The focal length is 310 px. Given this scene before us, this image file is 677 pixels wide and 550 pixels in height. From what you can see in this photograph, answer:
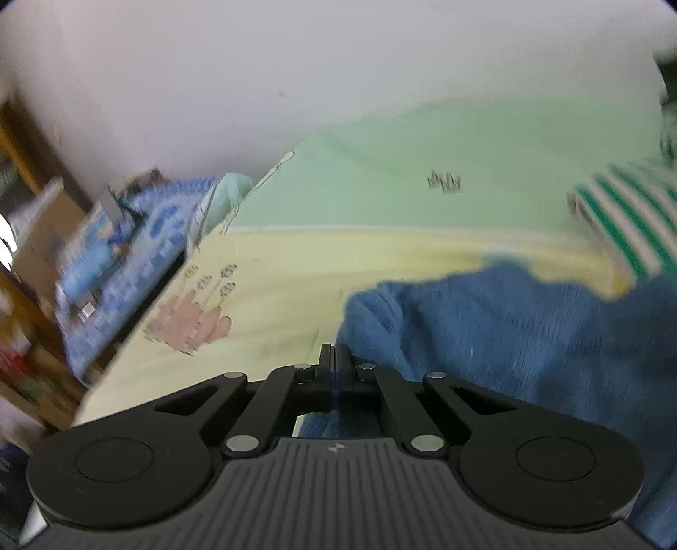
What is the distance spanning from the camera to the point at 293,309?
8.38 inches

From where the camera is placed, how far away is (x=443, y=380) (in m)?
0.08

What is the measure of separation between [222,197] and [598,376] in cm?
53.0

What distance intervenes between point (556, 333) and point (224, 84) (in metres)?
0.57

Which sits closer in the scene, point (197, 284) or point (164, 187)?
point (197, 284)

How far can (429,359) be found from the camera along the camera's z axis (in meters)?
0.13

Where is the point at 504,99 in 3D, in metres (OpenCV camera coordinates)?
(0.201, -0.208, 0.293)

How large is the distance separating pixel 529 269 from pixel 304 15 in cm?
40.0

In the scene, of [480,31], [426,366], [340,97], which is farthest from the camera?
[340,97]

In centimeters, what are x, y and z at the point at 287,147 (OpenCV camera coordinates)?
(-8.6, -22.1, 51.4)

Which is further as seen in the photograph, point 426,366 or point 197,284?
point 197,284

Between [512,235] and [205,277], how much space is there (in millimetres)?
269

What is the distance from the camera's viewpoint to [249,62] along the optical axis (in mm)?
401

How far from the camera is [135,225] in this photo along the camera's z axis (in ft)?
1.84

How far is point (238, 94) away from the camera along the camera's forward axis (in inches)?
18.24

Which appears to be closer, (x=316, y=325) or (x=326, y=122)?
(x=316, y=325)

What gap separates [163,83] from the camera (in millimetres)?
494

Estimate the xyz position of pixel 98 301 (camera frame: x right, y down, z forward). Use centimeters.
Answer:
(-40.3, 4.6, 42.0)

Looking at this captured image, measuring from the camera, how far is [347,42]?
0.33 m

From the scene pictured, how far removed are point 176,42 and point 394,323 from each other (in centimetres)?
60.4

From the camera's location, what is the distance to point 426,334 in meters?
0.13

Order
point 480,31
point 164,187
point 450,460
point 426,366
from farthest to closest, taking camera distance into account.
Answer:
1. point 164,187
2. point 480,31
3. point 426,366
4. point 450,460

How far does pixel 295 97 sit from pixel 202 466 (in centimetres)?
49.2
